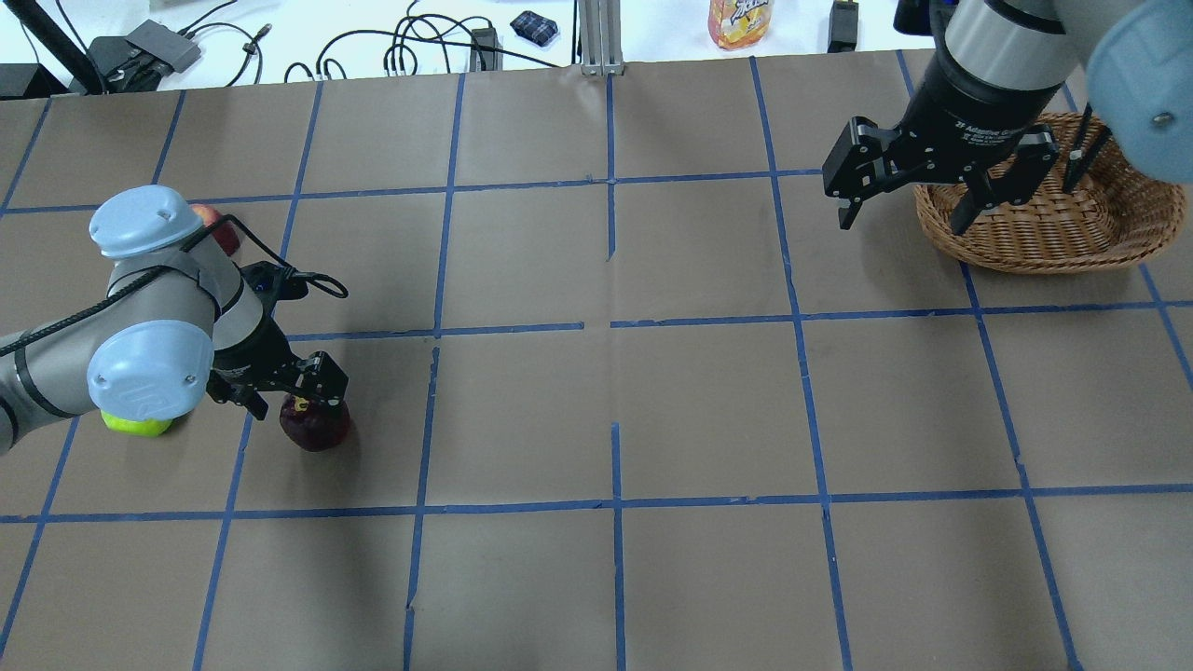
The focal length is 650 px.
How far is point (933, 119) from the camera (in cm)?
41.8
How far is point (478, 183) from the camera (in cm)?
99.3
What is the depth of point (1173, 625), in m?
0.703
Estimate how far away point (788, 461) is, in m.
0.797
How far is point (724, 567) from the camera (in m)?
0.748
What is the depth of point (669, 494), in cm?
78.6
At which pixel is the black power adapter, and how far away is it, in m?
(843, 17), 1.161 m
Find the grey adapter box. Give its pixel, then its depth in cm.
(178, 50), 122.8 cm
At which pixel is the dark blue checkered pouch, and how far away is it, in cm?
(537, 29), 120.6 cm
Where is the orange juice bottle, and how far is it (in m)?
(733, 24), 1.143 m
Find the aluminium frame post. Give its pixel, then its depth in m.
(601, 52), 1.027 m
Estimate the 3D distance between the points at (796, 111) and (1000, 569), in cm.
69.1
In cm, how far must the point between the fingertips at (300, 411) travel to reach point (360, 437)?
8.5
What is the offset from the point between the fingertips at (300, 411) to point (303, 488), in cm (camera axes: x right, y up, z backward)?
-0.8, -9.9, -2.6
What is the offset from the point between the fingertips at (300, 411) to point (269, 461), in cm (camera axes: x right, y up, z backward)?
-6.1, -7.0, -4.7
